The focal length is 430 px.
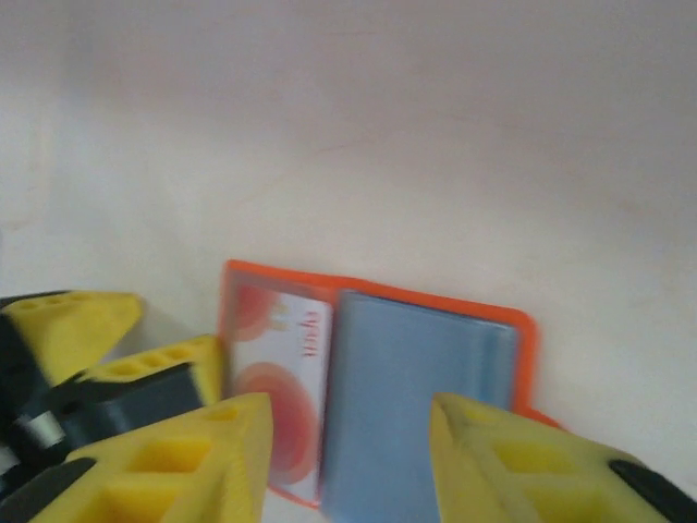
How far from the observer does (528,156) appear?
14.1cm

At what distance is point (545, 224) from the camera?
5.47 inches

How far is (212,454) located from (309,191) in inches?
5.32

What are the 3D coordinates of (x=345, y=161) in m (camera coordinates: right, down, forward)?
(0.000, -0.041, 0.177)

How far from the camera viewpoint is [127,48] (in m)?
0.25

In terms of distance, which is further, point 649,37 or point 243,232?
point 243,232

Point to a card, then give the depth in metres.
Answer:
(285, 371), 0.182 metres

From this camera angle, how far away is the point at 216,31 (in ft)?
0.70

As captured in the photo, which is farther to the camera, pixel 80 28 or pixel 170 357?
pixel 80 28

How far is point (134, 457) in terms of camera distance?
0.07m

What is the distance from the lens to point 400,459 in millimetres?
156

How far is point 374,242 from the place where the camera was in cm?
17.2

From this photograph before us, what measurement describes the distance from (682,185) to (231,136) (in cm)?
18.1

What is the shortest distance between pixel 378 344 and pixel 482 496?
97 mm

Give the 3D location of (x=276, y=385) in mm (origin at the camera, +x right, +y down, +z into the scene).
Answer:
(-30, 53, 185)

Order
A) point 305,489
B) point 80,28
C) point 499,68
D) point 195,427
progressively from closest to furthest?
point 195,427 < point 499,68 < point 305,489 < point 80,28

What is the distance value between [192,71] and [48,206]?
0.564ft

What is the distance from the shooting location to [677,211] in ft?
0.40
